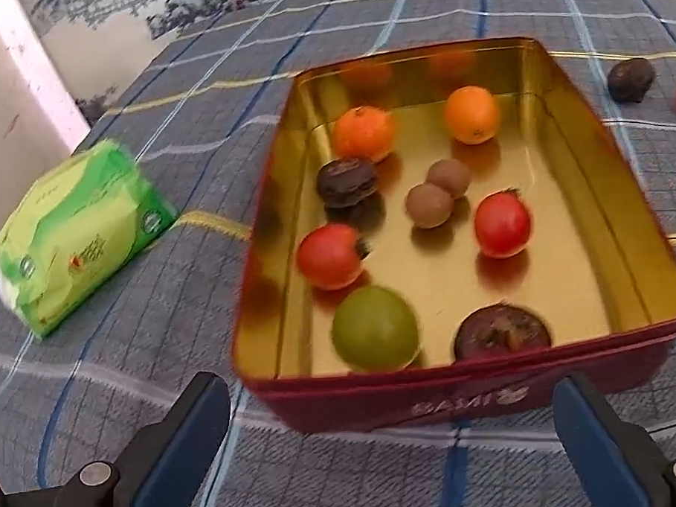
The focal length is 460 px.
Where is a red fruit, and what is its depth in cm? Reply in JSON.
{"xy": [500, 219], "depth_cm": 21.1}
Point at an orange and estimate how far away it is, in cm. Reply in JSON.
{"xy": [364, 131], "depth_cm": 27.3}
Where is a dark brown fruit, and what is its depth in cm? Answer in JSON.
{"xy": [628, 81], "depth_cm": 28.7}
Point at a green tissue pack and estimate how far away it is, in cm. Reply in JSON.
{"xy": [91, 212], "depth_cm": 25.0}
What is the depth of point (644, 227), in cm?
17.7
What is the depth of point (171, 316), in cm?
22.4
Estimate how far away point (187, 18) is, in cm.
72.6
